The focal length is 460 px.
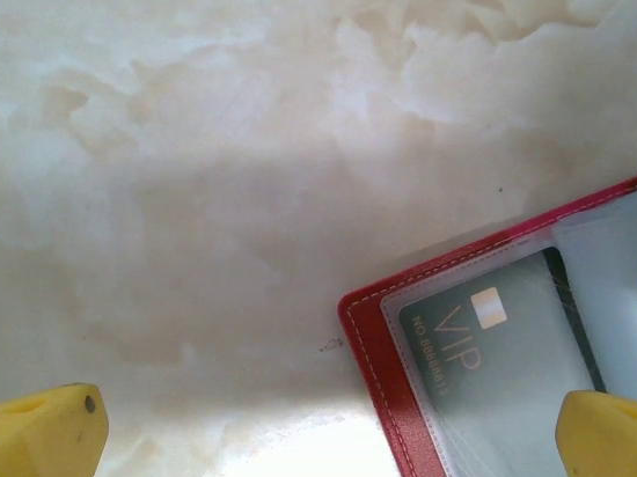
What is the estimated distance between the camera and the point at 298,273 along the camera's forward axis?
141mm

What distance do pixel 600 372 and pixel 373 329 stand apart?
0.245 ft

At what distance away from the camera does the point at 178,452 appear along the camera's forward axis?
0.453 feet

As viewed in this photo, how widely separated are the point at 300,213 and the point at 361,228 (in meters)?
0.020

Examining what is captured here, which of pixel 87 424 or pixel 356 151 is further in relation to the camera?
pixel 356 151

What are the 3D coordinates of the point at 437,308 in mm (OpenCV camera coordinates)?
(37, 22, 142)

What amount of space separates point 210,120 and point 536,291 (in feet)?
0.379

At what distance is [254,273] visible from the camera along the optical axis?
0.460 ft

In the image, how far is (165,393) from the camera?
13.8 cm

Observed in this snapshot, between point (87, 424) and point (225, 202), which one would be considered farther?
point (225, 202)

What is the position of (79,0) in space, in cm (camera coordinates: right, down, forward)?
(-7.3, -7.2, 13.9)

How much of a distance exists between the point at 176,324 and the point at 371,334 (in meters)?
0.060

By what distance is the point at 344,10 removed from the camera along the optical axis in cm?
14.3

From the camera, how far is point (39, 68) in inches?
5.45

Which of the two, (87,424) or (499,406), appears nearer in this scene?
(87,424)

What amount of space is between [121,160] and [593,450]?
13.9 centimetres

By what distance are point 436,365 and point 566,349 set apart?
4.3 centimetres

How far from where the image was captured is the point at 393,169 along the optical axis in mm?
143

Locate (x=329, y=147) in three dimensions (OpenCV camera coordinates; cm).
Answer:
(0.4, -2.8, 14.2)

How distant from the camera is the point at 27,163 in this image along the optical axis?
138 mm

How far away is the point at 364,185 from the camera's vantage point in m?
0.143
